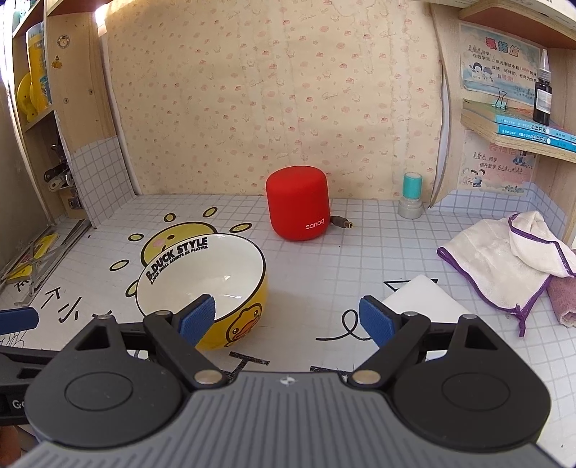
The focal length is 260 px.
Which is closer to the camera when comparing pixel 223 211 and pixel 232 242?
pixel 232 242

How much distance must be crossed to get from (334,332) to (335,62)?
34.2cm

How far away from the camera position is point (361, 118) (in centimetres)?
35.7

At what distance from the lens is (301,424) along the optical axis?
4.2 cm

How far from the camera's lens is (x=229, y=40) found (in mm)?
321

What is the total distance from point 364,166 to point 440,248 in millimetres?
180

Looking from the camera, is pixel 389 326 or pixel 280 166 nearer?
pixel 389 326

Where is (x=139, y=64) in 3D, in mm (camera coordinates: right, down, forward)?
(-275, -313, 364)

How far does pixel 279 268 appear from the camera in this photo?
31.5cm

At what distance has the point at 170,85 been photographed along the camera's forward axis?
38.2 cm

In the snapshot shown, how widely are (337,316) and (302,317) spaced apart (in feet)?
0.112

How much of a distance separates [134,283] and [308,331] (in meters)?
0.231

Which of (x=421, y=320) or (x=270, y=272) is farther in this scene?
(x=270, y=272)

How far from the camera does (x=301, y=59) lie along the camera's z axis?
0.326 meters

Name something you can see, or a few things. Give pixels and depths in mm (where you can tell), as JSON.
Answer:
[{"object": "teal-capped stamp", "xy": [410, 198], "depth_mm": 361}, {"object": "pink cloth", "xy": [563, 299]}, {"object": "red speaker", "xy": [299, 207], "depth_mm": 321}, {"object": "white cloth", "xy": [504, 256], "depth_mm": 256}]

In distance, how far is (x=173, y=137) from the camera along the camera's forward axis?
0.448m

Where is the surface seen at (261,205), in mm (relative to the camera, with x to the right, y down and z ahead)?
(-46, -49, 450)

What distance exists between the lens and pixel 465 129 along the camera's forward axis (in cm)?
30.1
